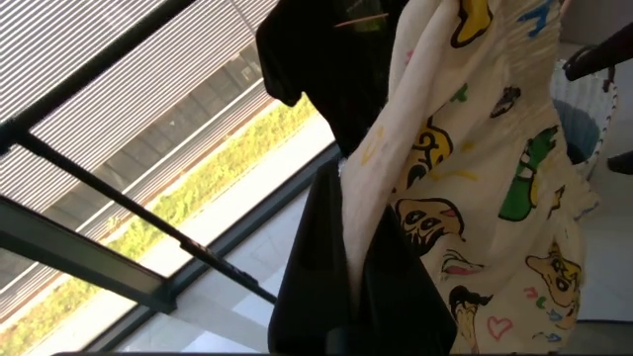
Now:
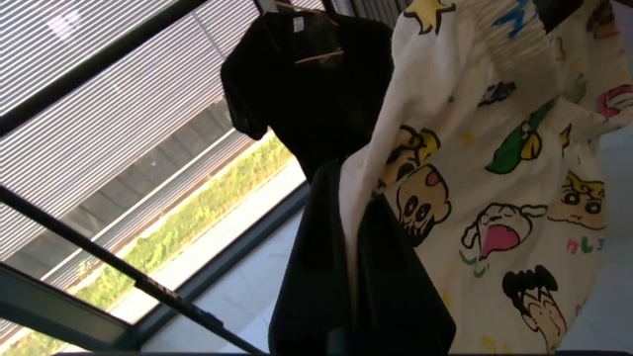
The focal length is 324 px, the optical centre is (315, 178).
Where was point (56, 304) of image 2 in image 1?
[90, 255]
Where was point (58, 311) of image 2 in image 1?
[93, 262]
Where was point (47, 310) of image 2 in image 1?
[83, 260]
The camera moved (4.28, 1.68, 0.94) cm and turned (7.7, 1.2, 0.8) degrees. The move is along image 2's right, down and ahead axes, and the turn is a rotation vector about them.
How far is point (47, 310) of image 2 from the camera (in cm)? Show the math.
Same point in image 1: (83, 260)
Lens distortion: small
Without the rotation = (83, 260) rotated by (-7.7, -1.2, -0.8) degrees = (63, 314)
Parallax in x = 63 - 47 = 16 px
Pixels from centre = 63 - 315 = -252 px
Depth = (focal length * move right - pixels from centre * move ahead) / parallax = (324 * 4.28 - (-252) * 0.94) / 16 = (1386.72 - (-236.88)) / 16 = 1623.6 / 16 = 101.5 cm
